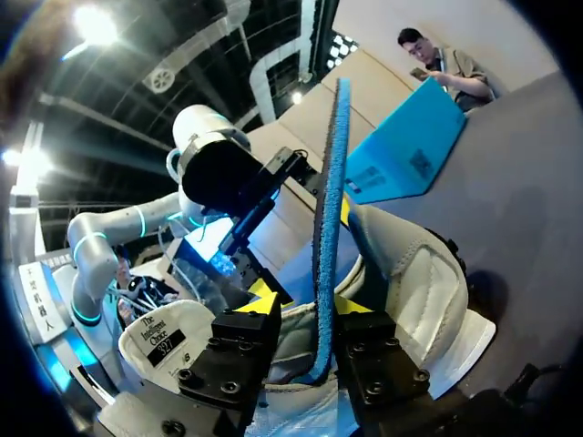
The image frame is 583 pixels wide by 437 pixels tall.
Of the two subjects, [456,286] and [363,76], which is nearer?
[456,286]

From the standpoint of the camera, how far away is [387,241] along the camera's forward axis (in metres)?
0.085

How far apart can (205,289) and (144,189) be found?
3.791 meters

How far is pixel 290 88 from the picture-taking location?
4899mm

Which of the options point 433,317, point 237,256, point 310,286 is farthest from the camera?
point 310,286

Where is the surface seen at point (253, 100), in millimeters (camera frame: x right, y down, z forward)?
(-1479, -3583, 4594)

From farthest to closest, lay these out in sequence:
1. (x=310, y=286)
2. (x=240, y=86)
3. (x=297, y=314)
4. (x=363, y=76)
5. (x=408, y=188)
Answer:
(x=240, y=86), (x=363, y=76), (x=310, y=286), (x=408, y=188), (x=297, y=314)

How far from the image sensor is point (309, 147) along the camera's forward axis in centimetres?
219.4

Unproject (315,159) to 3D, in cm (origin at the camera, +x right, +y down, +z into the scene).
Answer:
(12.8, -75.3, 215.9)

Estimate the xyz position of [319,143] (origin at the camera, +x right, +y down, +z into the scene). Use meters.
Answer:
(0.177, -0.979, 2.182)

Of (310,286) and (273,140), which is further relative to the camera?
(273,140)

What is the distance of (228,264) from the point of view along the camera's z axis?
203.8 cm

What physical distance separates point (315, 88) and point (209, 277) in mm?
2808

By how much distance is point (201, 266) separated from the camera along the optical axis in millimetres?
2156

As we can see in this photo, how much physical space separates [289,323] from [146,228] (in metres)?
0.574

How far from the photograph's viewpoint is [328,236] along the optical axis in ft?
0.255

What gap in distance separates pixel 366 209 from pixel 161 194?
599.1cm

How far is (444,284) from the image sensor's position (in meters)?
0.072

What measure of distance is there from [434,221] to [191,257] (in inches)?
100.80

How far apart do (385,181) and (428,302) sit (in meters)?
0.345

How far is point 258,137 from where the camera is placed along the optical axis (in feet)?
6.311

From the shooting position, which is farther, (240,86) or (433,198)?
(240,86)

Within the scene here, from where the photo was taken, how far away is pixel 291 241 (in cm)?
196.1
